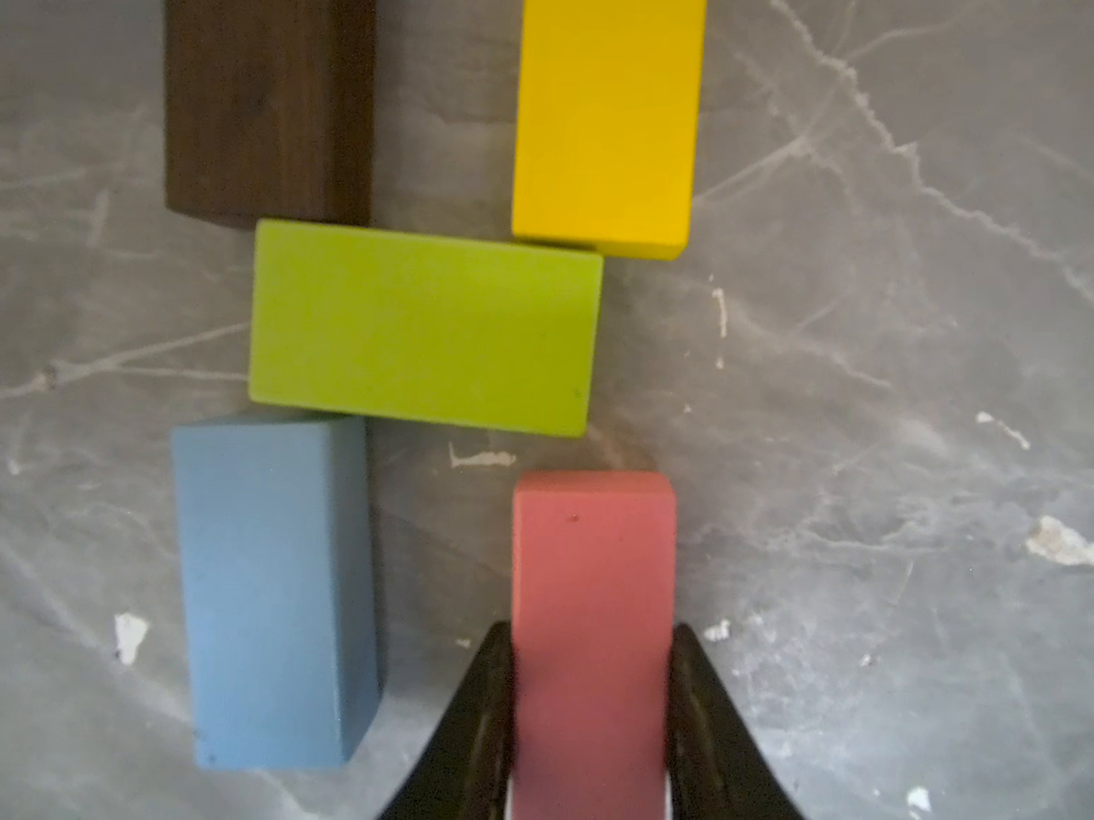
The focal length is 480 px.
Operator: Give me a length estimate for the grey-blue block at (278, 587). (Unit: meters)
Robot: About 0.062 m, I think.
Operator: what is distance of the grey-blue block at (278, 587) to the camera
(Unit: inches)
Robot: 3.4 in or so.
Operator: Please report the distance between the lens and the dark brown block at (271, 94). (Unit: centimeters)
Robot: That's 8.0 cm.
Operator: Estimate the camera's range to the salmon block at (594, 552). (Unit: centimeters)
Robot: It's 8.2 cm away.
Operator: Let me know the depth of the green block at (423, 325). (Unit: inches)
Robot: Looks like 3.2 in.
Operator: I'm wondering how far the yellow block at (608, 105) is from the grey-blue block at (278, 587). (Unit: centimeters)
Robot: Roughly 9.8 cm.
